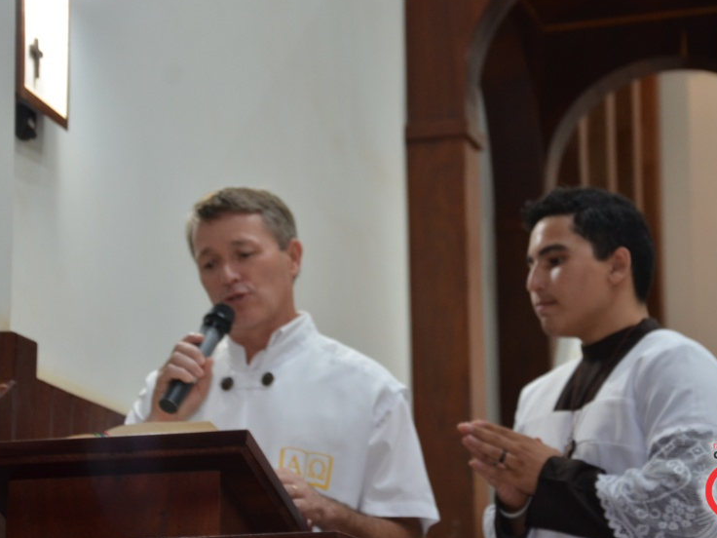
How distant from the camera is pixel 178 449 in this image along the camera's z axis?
201 centimetres

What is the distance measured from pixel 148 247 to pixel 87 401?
0.64 metres

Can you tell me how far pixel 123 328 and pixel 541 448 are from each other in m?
1.31

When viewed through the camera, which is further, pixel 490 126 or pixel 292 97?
pixel 490 126

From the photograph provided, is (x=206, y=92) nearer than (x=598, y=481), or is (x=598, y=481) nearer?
(x=598, y=481)

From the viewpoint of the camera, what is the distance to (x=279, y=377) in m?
3.28

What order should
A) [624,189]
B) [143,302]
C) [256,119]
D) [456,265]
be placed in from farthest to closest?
[624,189] → [456,265] → [256,119] → [143,302]

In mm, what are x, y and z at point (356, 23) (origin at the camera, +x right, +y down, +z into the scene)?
(-11, -1107, 5399)

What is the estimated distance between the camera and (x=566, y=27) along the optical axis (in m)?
7.82

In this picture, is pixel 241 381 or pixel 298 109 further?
pixel 298 109

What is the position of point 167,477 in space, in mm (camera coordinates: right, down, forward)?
(-335, 364, 2089)

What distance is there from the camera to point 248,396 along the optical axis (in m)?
3.27

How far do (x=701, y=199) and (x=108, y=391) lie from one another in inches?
395

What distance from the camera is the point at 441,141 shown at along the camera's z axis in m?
5.53

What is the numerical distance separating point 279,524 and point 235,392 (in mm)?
1101

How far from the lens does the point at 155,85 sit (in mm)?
3849

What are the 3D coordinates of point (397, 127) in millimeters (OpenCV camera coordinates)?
(186, -667, 5613)

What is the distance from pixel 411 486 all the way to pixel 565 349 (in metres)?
4.20

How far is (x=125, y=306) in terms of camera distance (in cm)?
364

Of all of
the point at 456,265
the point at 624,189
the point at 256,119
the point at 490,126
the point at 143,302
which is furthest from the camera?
the point at 624,189

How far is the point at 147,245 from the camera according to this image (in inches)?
149

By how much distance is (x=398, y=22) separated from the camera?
18.8 feet

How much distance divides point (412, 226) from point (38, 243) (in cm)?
260
